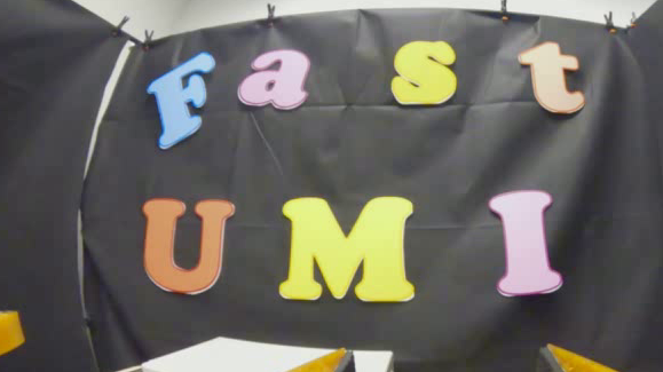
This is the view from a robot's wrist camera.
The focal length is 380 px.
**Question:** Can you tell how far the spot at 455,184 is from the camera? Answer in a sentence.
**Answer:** The spot at 455,184 sits about 35.9 inches away.

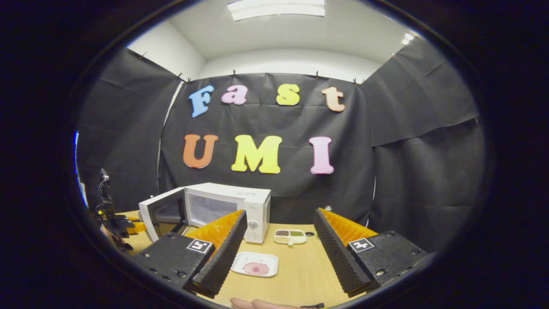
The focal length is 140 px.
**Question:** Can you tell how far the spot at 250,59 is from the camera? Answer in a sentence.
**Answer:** The spot at 250,59 sits about 57.4 inches away.

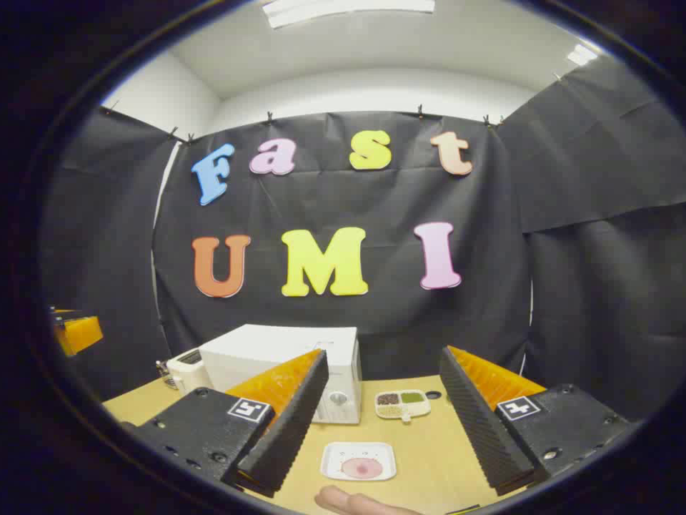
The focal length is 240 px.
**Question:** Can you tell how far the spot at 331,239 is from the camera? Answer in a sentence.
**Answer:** The spot at 331,239 sits about 36.9 inches away.

